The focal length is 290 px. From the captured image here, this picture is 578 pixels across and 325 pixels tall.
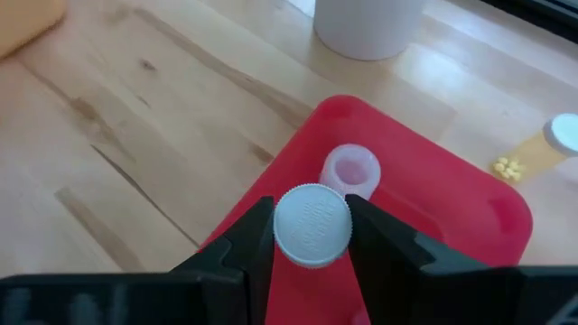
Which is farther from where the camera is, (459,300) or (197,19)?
(197,19)

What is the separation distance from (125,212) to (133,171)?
3.3 centimetres

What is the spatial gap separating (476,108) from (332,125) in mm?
148

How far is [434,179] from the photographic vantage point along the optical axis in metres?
0.171

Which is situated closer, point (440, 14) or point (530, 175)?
point (530, 175)

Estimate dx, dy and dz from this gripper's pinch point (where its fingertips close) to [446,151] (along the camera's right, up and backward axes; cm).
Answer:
(7.4, 2.3, -4.8)

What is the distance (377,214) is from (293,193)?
0.088 ft

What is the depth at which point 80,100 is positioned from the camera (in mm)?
258

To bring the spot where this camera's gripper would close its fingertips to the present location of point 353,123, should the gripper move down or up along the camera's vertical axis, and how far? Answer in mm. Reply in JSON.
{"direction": "up", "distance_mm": 41}

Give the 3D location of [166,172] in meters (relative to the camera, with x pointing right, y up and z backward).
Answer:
(-0.093, -0.010, -0.227)

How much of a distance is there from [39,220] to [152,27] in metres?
0.199

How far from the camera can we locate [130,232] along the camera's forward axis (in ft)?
0.684

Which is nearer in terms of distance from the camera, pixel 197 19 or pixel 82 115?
pixel 82 115

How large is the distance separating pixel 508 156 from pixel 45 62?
1.343 feet

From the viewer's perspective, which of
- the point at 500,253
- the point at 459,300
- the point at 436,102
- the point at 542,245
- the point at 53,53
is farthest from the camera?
the point at 53,53

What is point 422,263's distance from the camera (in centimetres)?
6.0

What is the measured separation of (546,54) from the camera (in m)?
0.264

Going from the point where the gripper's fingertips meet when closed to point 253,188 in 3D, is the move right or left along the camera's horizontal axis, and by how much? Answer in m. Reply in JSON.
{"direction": "left", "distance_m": 0.028}

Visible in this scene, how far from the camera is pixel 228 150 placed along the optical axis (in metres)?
0.234

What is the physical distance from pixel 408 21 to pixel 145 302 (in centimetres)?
26.9

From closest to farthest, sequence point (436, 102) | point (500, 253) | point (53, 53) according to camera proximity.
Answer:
point (500, 253)
point (436, 102)
point (53, 53)

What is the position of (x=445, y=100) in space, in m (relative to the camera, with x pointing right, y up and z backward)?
(0.133, 0.051, -0.248)

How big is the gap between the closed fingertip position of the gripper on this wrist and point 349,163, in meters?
0.058

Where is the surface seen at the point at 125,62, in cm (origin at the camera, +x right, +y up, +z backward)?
(-15.2, 9.2, -27.5)

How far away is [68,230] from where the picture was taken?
21.0 centimetres

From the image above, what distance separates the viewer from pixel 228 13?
0.298 metres

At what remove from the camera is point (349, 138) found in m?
0.179
